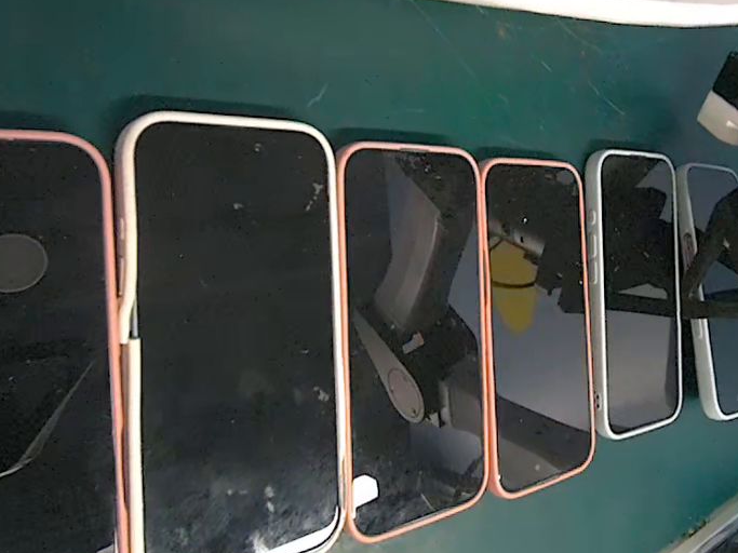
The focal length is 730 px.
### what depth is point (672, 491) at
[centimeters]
43 centimeters

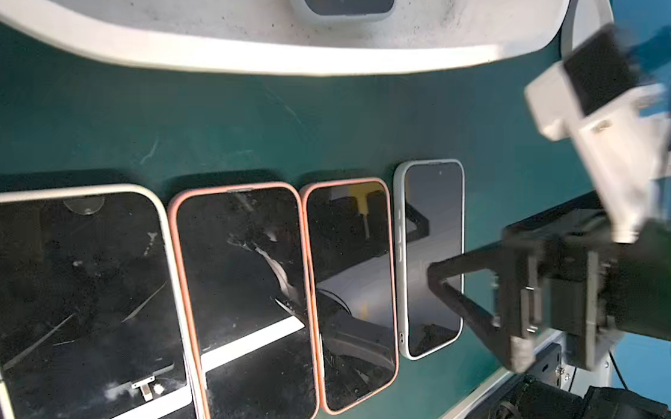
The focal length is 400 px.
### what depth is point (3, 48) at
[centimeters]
18 centimeters

